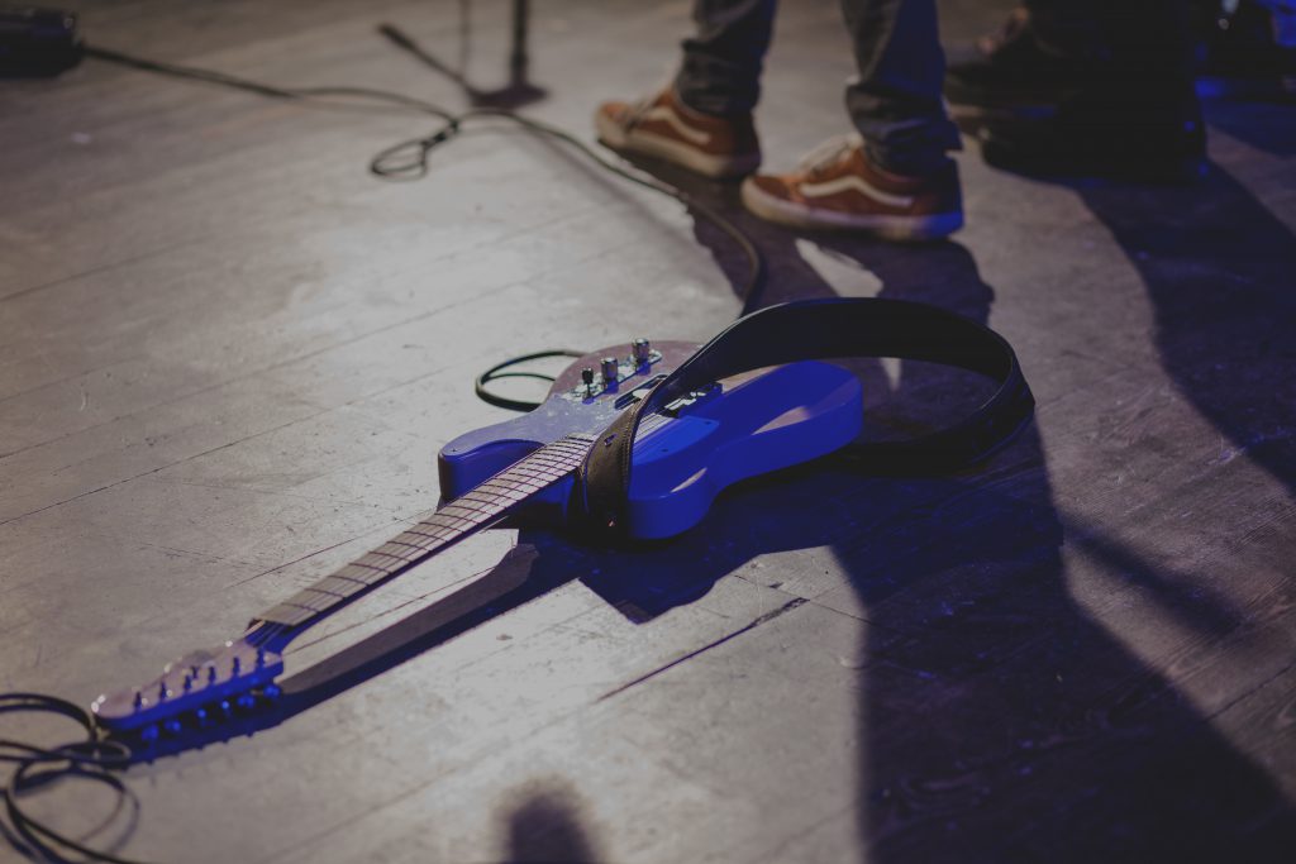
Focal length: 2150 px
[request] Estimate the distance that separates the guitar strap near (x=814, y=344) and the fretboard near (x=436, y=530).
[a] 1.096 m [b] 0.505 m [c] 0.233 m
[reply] b
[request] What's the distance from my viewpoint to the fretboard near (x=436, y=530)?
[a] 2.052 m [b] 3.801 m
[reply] a
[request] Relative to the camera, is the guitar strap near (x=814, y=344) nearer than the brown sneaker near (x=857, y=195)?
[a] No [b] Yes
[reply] b
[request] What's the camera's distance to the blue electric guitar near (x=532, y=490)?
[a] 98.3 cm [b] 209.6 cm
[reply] b
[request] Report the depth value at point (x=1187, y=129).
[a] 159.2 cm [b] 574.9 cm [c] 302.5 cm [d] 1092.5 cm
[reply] c
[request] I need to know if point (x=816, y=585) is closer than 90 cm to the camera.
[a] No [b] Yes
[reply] a
